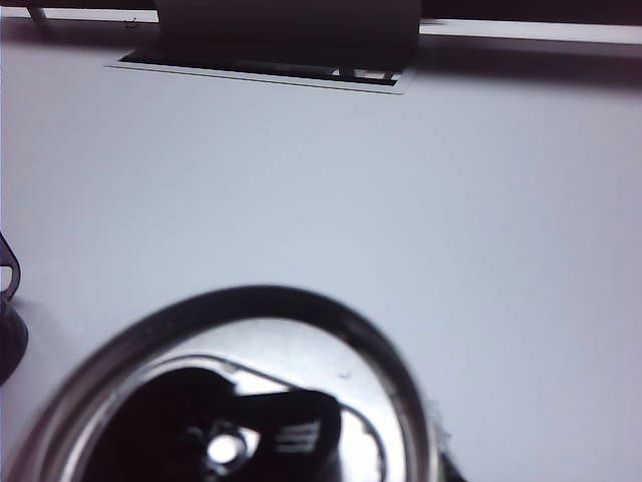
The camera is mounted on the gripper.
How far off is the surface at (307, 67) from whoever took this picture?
51 centimetres
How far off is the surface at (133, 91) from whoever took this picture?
52 centimetres
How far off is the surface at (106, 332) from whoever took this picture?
26 centimetres
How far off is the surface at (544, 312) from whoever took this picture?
24 centimetres
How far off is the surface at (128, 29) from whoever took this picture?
69 centimetres
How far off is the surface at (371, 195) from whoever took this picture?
33 centimetres
